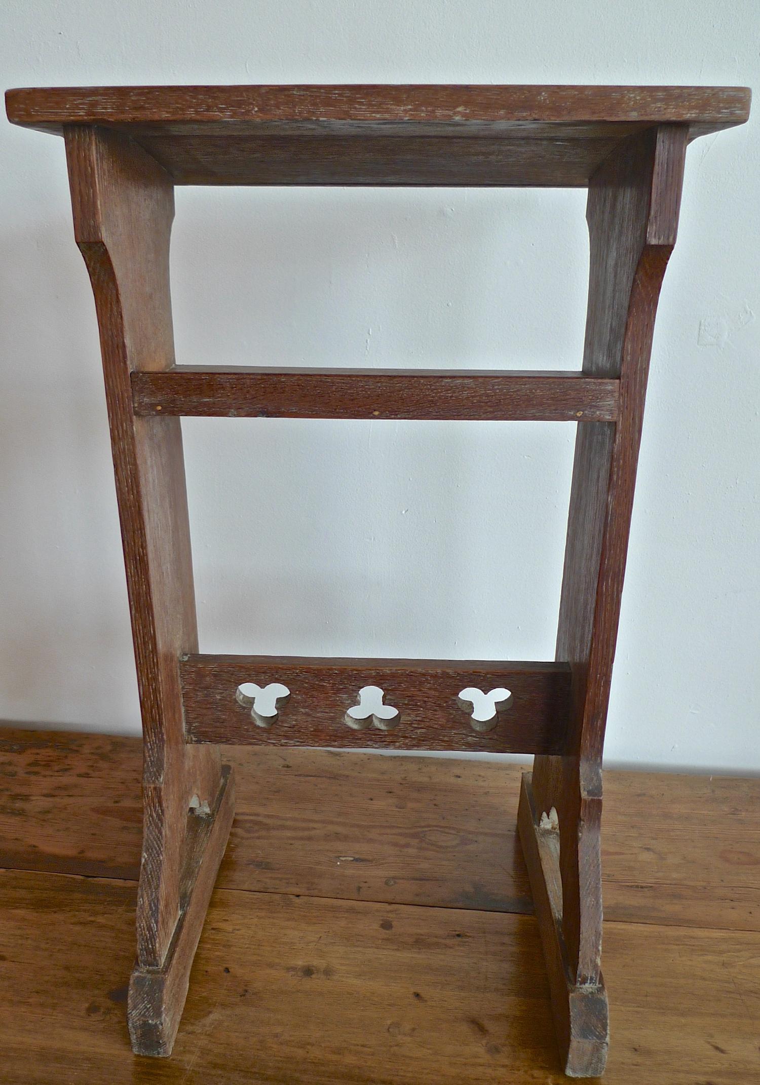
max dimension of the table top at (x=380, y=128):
496 millimeters
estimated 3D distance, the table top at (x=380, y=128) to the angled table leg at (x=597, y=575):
379 millimeters
